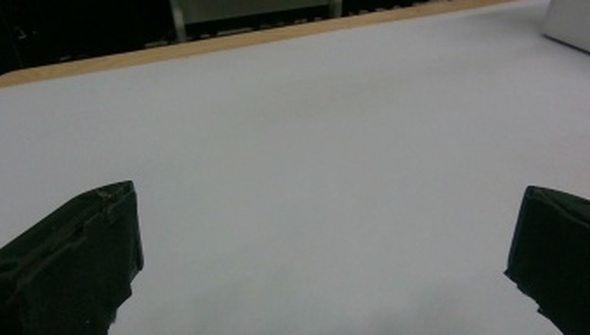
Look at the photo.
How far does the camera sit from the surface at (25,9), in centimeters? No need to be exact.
163
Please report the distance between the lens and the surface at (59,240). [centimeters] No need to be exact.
6
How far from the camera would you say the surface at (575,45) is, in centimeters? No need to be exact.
41
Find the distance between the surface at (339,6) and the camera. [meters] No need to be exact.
1.84
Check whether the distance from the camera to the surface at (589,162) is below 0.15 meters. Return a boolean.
False
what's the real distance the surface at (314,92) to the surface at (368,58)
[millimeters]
98
